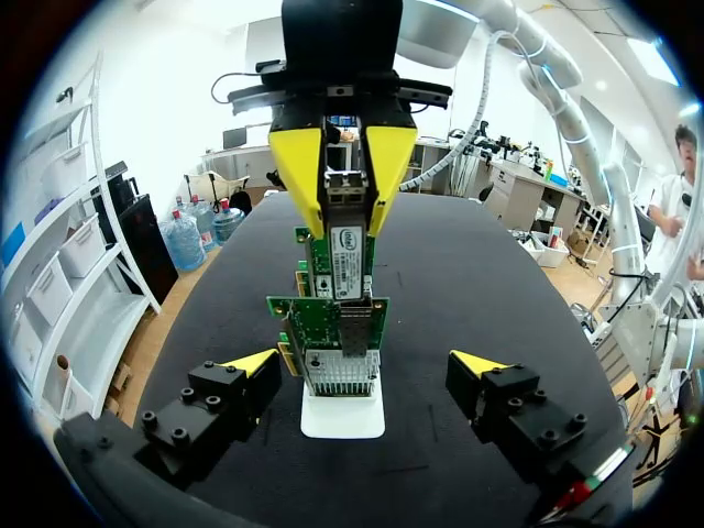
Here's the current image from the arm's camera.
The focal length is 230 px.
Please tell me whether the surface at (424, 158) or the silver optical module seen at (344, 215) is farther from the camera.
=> The surface at (424, 158).
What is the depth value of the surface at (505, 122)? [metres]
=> About 2.16 metres.
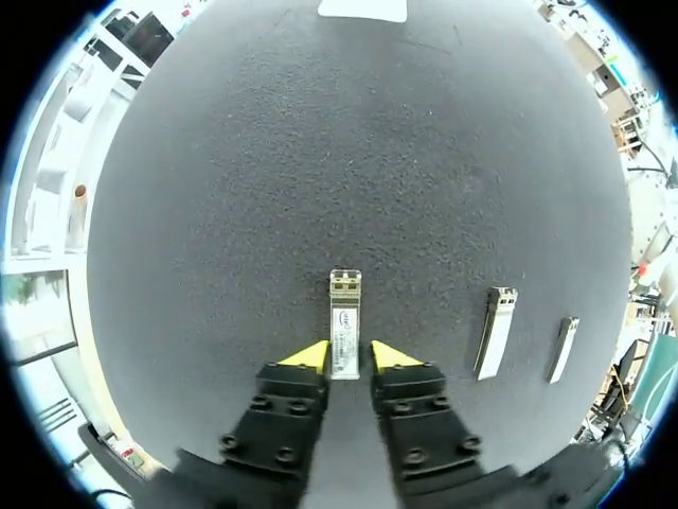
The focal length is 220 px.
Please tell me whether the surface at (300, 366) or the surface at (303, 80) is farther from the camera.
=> The surface at (303, 80).
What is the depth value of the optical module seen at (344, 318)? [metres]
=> About 0.10 metres.
